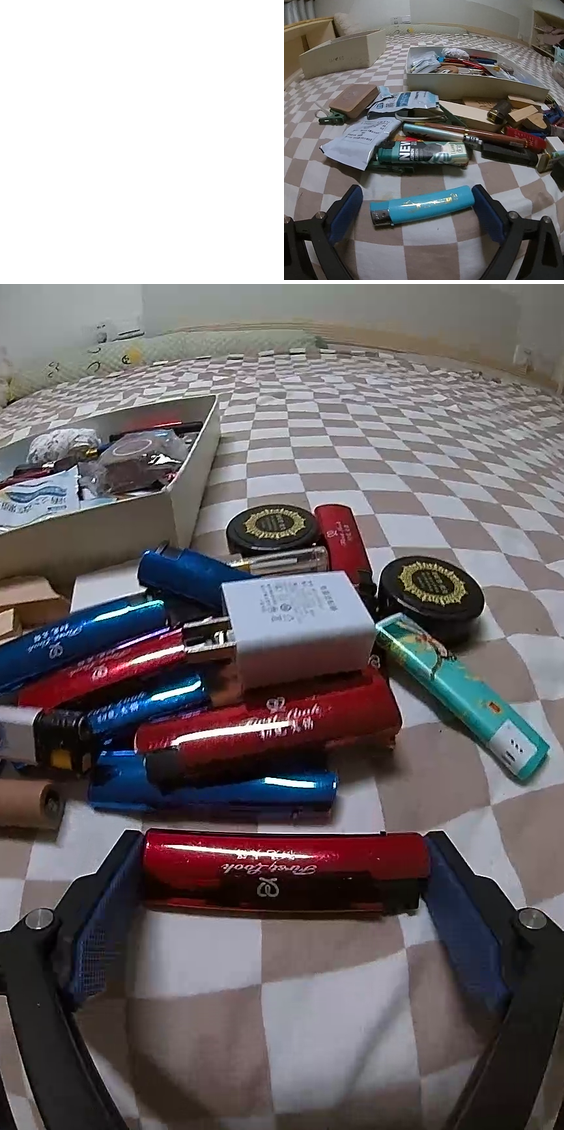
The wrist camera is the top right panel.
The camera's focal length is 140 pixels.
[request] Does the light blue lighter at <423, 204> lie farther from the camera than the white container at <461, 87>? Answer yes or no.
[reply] no
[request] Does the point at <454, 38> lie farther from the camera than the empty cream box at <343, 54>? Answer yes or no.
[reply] yes
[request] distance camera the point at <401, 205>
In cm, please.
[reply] Close to 9.1 cm.
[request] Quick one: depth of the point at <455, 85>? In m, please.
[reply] Estimated at 0.202 m.
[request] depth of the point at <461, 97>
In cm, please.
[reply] 21.9 cm, roughly.
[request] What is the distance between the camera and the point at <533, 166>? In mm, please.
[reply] Close to 129 mm.
